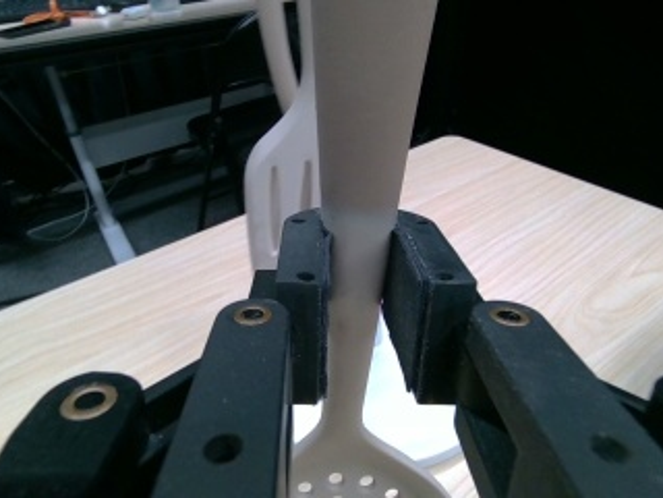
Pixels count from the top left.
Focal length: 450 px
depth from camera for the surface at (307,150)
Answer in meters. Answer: ~0.225 meters
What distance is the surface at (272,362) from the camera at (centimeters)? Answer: ~6.4 centimeters
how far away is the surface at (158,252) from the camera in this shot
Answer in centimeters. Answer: ~49.2 centimeters
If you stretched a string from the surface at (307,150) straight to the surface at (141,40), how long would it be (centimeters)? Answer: ~90.7 centimeters
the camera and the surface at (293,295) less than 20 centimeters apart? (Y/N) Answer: Y
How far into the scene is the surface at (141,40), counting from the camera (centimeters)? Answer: ~94.3 centimeters
